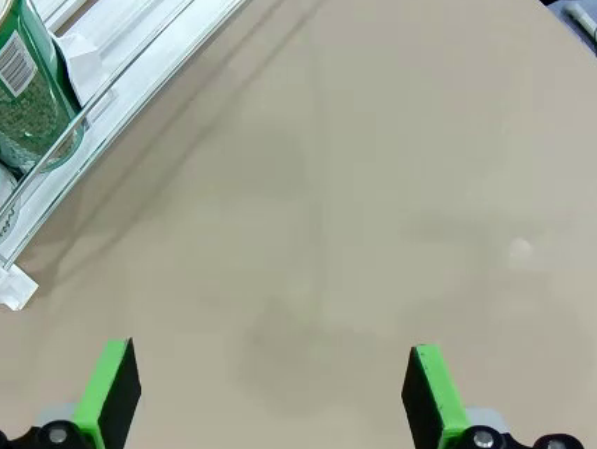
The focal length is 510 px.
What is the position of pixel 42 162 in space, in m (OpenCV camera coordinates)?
(-0.115, -0.027, 0.205)

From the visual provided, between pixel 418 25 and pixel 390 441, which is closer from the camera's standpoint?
pixel 390 441

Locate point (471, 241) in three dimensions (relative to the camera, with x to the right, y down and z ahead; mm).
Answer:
(106, 10, 295)

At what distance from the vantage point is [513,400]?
289 millimetres

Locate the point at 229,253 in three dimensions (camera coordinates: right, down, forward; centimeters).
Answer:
(-3.6, 1.6, 26.4)

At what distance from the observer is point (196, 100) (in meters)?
0.269

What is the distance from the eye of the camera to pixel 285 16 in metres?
0.288

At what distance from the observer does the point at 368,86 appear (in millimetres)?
294

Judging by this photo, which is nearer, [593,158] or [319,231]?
[319,231]

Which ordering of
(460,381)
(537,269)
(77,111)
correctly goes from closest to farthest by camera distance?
1. (77,111)
2. (460,381)
3. (537,269)

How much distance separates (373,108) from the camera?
29.3cm

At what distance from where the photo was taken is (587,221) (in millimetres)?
319

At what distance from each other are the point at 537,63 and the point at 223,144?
0.236 metres

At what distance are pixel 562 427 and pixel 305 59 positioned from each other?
0.969 ft

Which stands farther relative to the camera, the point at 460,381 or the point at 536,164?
the point at 536,164

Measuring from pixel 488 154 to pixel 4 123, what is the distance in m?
0.272

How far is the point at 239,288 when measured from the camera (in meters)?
0.262

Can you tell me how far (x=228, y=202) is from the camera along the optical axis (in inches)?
10.50

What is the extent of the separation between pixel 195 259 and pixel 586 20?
70.14 inches

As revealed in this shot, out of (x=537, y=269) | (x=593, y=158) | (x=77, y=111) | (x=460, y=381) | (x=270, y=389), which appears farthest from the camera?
(x=593, y=158)

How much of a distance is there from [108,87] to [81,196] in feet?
0.195

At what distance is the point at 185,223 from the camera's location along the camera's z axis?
26.0cm

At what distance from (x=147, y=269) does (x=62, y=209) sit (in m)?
0.056
